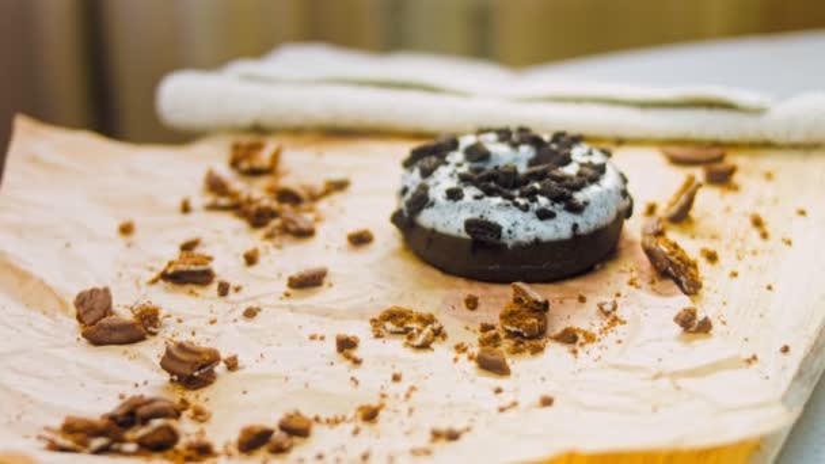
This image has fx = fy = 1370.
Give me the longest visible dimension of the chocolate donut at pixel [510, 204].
84 mm.
